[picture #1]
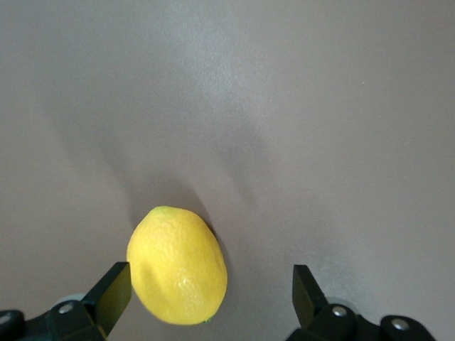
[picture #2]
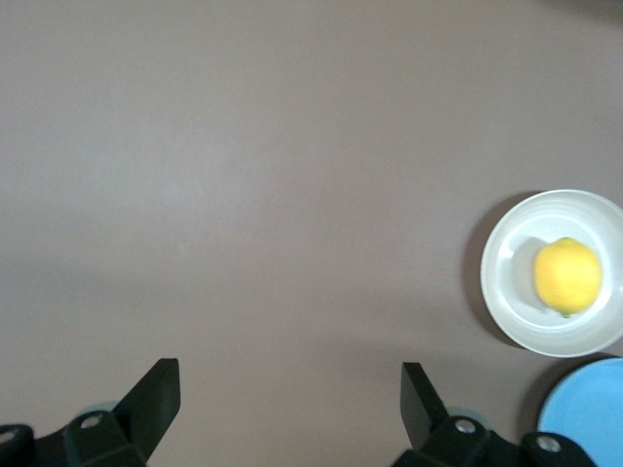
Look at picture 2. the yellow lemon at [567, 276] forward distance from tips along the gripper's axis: 9 inches
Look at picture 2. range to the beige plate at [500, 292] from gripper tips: 15 inches
